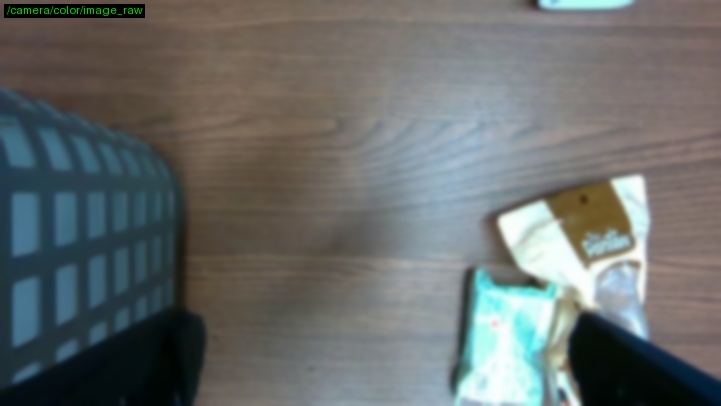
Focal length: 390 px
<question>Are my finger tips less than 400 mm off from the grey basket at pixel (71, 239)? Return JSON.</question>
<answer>{"value": true}</answer>
